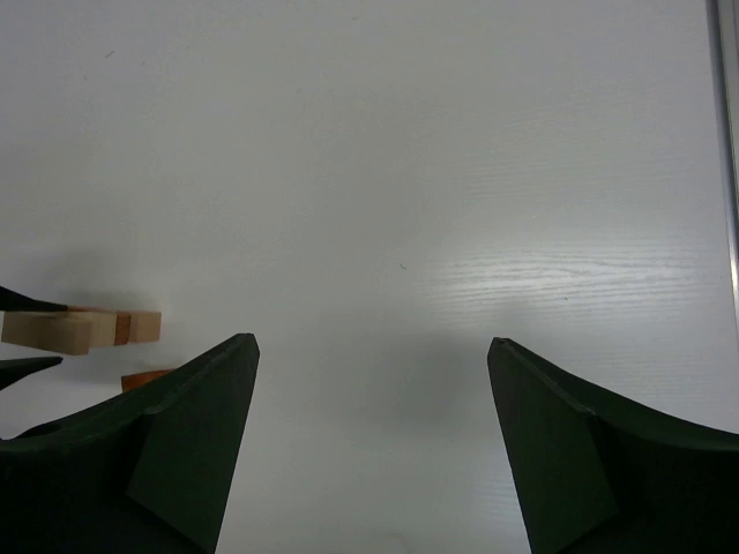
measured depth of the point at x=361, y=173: 0.417 metres.
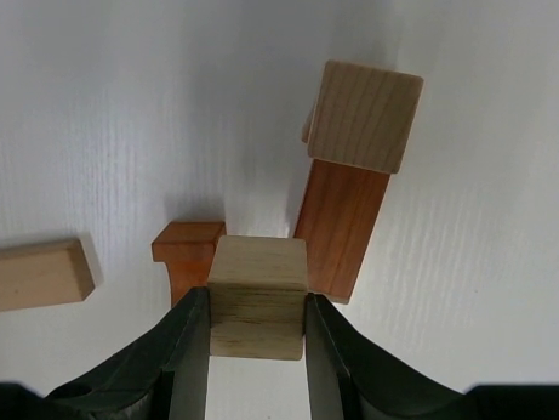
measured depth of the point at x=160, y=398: 0.073 metres.
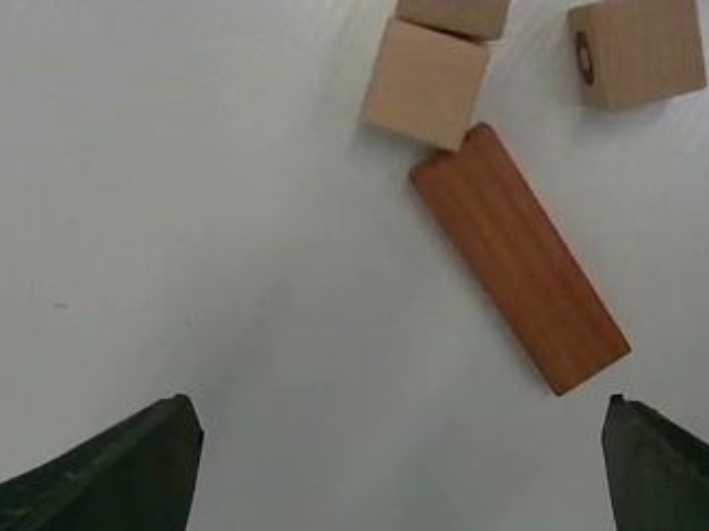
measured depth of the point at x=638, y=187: 0.273 metres.
